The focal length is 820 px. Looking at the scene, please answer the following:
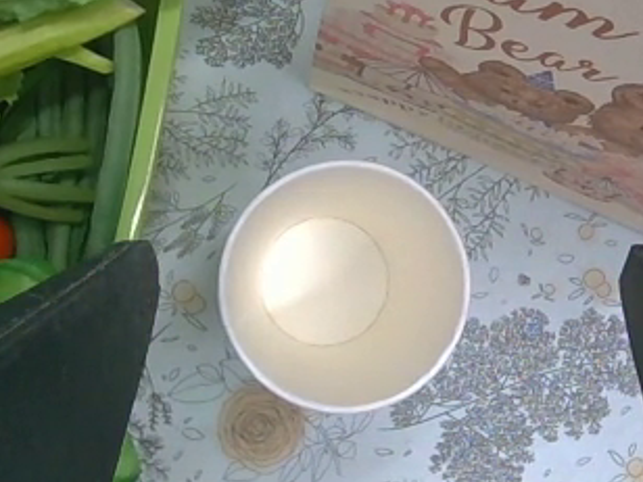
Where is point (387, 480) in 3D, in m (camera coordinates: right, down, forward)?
(0.032, 0.113, 0.399)

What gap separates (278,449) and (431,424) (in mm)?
73

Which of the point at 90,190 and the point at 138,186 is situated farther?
the point at 90,190

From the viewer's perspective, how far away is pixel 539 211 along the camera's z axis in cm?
40.9

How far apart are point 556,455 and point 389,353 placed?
0.406 ft

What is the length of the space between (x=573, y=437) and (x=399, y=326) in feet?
0.400

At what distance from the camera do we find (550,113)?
11.40 inches

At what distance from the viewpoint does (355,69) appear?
33.6 centimetres

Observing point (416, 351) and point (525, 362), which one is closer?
point (416, 351)

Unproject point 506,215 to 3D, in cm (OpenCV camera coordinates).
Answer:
(9.4, -1.3, 40.8)

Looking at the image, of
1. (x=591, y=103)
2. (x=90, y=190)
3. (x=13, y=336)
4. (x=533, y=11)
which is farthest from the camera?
(x=90, y=190)

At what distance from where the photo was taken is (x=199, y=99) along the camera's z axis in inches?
15.69

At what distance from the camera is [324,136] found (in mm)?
402

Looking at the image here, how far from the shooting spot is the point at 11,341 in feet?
0.330

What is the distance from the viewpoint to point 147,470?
1.286 feet

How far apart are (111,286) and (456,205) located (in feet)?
0.961

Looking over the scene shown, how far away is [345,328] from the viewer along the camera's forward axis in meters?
0.393

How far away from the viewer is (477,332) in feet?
1.325

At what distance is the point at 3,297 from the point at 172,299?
11.1cm

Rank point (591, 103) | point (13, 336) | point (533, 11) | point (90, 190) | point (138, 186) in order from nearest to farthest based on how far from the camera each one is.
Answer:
point (13, 336) → point (533, 11) → point (591, 103) → point (138, 186) → point (90, 190)

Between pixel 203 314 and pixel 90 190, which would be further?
pixel 203 314

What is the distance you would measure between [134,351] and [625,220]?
31.8 centimetres

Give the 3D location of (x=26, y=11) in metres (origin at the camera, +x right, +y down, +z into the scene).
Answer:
(-0.103, -0.081, 0.289)
